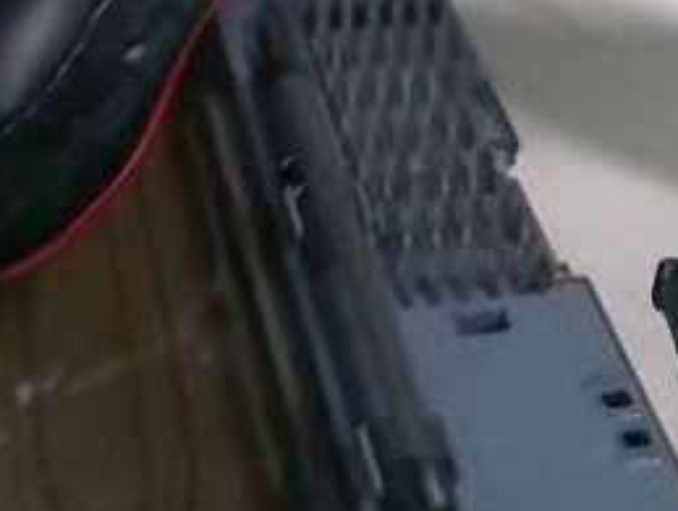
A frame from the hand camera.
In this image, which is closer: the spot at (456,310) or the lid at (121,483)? Looking at the spot at (456,310) and the lid at (121,483), the camera sits closer to the lid at (121,483).
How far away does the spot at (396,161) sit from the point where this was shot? The spot at (396,161) appears at a camera distance of 10.9 inches.
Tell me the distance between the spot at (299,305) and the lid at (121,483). The lid at (121,483) lies at a distance from the spot at (299,305) of about 2.3 inches.
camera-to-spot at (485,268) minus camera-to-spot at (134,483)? Subtracting the depth of the spot at (134,483) from that of the spot at (485,268) gives 1.8 inches.
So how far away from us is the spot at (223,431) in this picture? The spot at (223,431) sits 9.0 inches from the camera.
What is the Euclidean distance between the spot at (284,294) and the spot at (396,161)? The spot at (284,294) and the spot at (396,161) sit about 2.1 inches from each other.
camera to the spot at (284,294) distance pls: In this image, the depth of the spot at (284,294) is roughly 9.8 inches.
